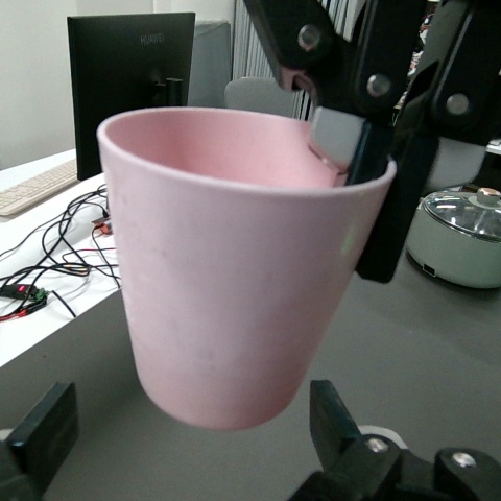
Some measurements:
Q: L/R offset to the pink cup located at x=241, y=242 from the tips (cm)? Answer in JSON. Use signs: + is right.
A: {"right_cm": 1.6}
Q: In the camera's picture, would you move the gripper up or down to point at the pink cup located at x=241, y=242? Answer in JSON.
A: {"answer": "up"}
